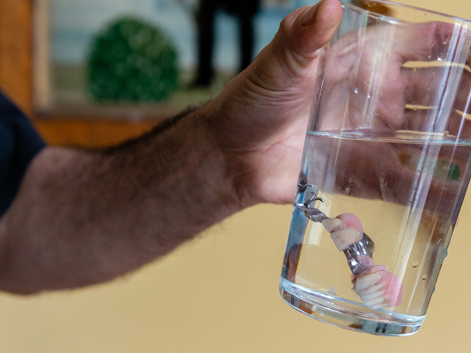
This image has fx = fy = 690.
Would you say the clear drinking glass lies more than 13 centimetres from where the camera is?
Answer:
yes
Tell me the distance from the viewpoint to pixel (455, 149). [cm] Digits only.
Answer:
30.6
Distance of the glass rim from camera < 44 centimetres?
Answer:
yes
